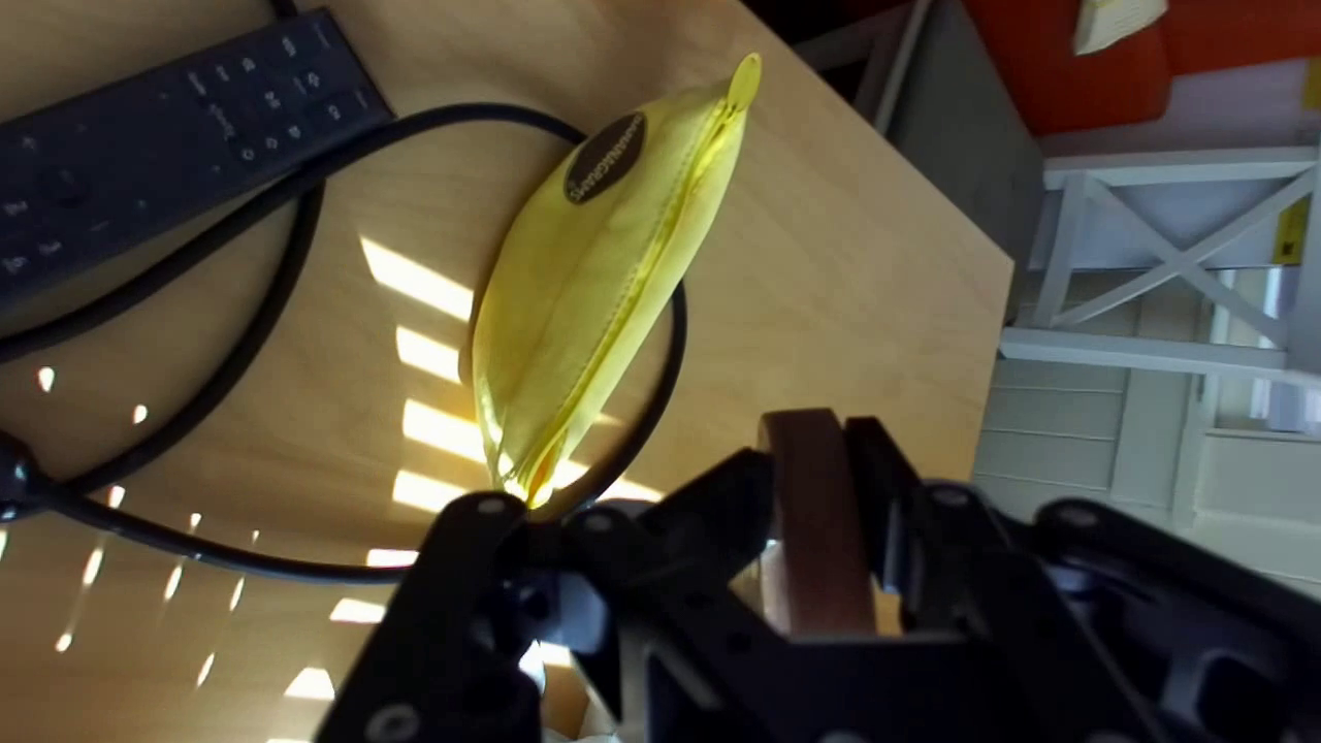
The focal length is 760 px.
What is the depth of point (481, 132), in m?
0.338
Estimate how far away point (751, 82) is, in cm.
33.1
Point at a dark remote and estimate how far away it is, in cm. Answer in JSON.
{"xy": [185, 144], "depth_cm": 24.8}
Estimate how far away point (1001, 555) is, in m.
0.104
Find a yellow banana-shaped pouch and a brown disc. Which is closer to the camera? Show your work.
Yellow banana-shaped pouch: pixel (600, 279), depth ~ 31.7 cm
Brown disc: pixel (822, 538), depth ~ 14.6 cm
Depths: 14.6 < 31.7
Closer: brown disc
